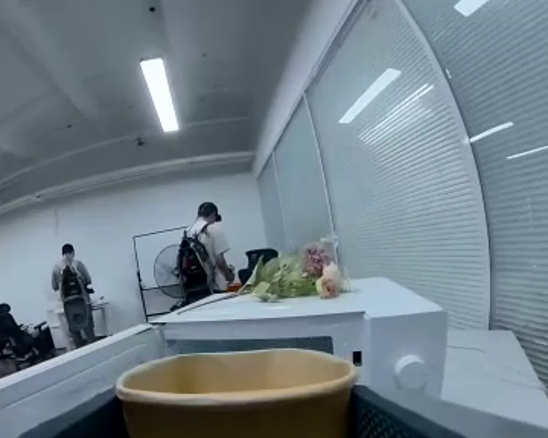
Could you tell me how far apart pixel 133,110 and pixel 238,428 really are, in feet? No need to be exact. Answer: approximately 15 feet
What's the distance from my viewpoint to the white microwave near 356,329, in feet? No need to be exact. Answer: approximately 1 foot
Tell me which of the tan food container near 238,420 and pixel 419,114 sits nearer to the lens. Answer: the tan food container near 238,420
